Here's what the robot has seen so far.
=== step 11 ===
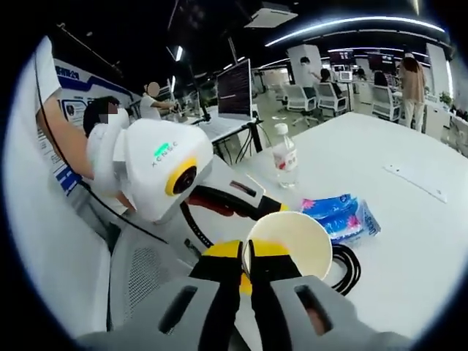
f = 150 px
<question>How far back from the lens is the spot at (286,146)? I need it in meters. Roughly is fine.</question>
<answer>0.3 m</answer>
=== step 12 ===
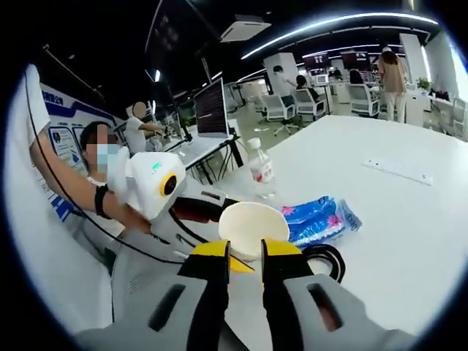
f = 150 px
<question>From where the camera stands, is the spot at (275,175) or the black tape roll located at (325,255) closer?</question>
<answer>The black tape roll located at (325,255)</answer>
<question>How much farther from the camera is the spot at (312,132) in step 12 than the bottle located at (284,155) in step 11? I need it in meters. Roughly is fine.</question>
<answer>0.4 m</answer>
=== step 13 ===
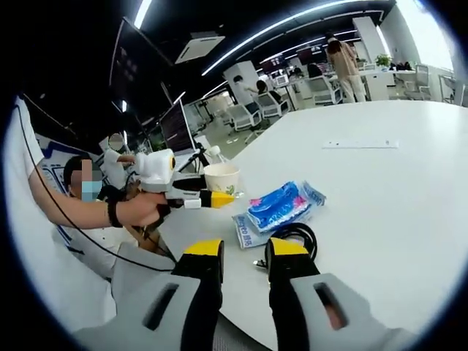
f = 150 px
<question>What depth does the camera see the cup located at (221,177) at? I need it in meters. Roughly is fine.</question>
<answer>0.3 m</answer>
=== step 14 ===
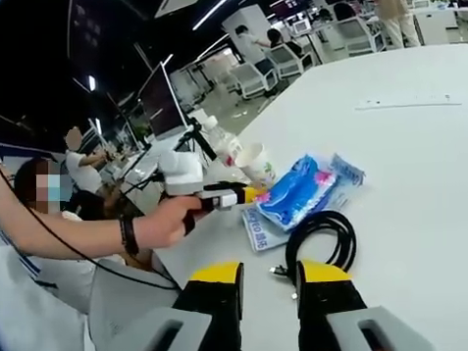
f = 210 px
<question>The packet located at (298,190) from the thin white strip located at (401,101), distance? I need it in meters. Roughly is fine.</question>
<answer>0.4 m</answer>
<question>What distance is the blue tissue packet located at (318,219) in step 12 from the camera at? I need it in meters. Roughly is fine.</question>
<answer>0.3 m</answer>
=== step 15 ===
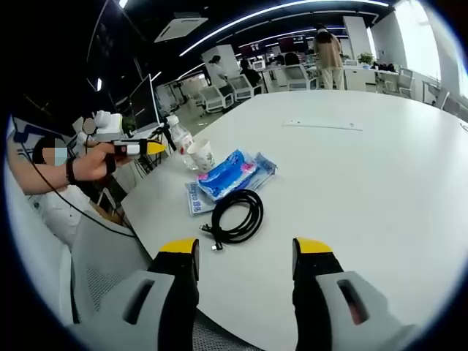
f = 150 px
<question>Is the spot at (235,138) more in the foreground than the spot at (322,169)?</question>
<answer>No</answer>
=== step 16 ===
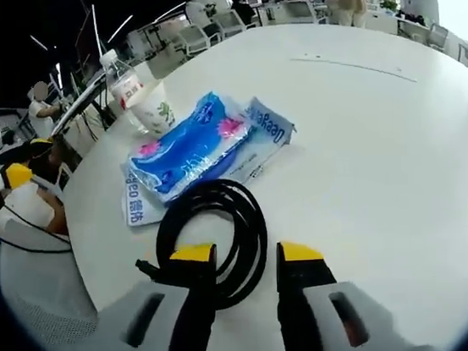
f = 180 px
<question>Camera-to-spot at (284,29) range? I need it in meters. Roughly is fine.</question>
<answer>0.6 m</answer>
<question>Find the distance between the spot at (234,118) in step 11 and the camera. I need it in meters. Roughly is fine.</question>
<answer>0.6 m</answer>
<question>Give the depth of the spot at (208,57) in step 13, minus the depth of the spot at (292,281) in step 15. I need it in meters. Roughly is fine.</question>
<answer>4.0 m</answer>
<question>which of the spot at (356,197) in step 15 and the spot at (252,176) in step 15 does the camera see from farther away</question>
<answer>The spot at (252,176) in step 15</answer>
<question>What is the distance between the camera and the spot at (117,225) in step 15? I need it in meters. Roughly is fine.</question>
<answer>0.3 m</answer>
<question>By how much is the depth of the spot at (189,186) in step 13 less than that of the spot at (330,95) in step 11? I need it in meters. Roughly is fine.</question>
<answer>1.9 m</answer>
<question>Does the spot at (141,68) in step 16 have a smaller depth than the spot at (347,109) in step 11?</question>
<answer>Yes</answer>
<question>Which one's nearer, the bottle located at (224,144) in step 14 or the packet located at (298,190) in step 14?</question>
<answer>The packet</answer>
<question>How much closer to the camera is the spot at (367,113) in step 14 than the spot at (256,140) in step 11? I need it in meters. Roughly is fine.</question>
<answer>0.4 m</answer>
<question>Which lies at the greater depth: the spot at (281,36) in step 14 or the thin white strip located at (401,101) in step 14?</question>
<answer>The spot at (281,36) in step 14</answer>
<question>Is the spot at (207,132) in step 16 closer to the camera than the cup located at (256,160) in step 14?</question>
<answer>Yes</answer>
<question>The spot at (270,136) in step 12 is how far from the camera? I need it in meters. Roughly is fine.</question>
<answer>3.3 m</answer>
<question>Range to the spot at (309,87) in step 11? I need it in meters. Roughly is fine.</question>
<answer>2.6 m</answer>
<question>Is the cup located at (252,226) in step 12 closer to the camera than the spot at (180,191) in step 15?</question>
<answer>Yes</answer>
